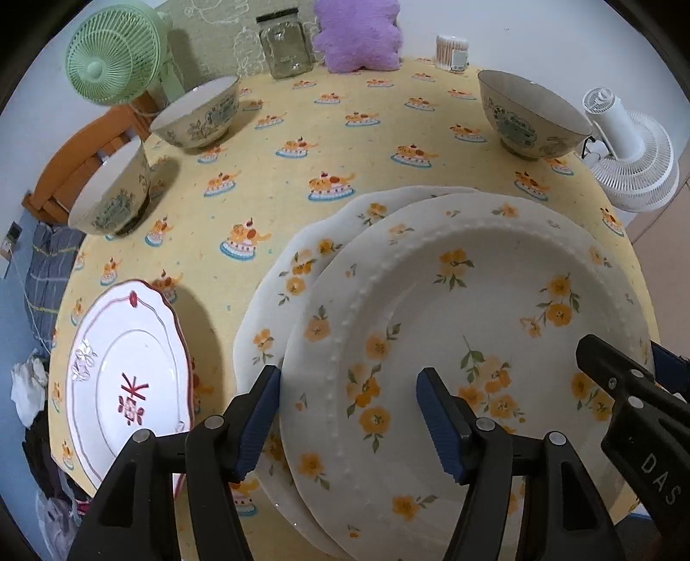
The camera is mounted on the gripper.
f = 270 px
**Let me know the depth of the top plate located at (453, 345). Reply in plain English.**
The top plate located at (453, 345) is at a depth of 0.126 m.

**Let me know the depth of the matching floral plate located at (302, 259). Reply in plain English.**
The matching floral plate located at (302, 259) is at a depth of 0.134 m.

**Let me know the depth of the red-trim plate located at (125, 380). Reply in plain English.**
The red-trim plate located at (125, 380) is at a depth of 0.151 m.

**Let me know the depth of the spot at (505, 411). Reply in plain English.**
The spot at (505, 411) is at a depth of 0.113 m.

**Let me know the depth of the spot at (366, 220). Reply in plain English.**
The spot at (366, 220) is at a depth of 0.139 m.

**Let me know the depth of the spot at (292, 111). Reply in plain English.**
The spot at (292, 111) is at a depth of 0.266 m.

